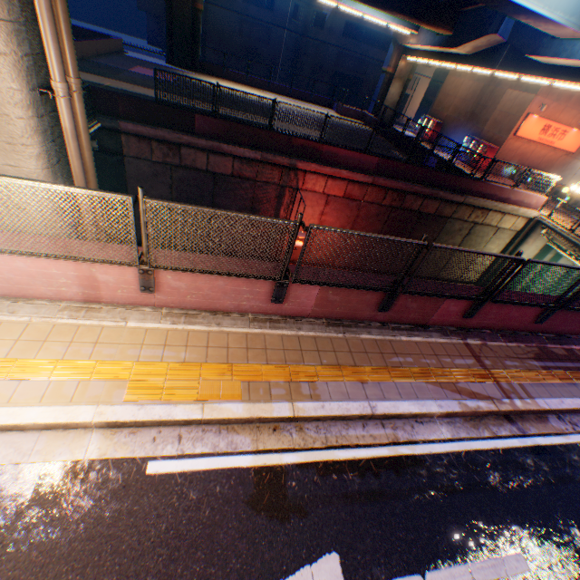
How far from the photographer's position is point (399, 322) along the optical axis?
6781 mm

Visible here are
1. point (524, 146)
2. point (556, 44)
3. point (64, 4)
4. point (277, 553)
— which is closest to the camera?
point (277, 553)

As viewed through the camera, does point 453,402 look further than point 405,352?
No

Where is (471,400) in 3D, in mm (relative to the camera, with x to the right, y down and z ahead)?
(3529, 2139, 5633)

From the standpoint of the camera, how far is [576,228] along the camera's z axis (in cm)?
1800

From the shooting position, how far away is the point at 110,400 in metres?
4.02

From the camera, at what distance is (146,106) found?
12141 mm

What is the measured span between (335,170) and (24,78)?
12511 mm

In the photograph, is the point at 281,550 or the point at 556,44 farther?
the point at 556,44

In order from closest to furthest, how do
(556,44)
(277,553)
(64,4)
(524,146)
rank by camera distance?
(277,553) → (64,4) → (556,44) → (524,146)

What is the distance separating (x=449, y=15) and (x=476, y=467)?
28599 millimetres

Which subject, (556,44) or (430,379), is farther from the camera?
(556,44)

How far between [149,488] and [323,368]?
10.1ft

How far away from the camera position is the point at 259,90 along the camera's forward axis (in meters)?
30.2

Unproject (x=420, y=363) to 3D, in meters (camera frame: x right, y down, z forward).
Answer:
(2.71, 1.54, 6.04)

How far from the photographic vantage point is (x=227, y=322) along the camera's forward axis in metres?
5.57

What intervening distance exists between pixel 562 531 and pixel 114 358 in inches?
288

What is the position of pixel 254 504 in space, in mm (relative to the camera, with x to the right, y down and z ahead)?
(-457, 2738, 3705)

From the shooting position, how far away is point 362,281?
5480mm

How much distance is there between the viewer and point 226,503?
364 centimetres

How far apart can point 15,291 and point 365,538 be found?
6.40 m

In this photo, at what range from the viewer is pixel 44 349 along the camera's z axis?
4.33 m

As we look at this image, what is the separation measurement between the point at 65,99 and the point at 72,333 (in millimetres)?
3817
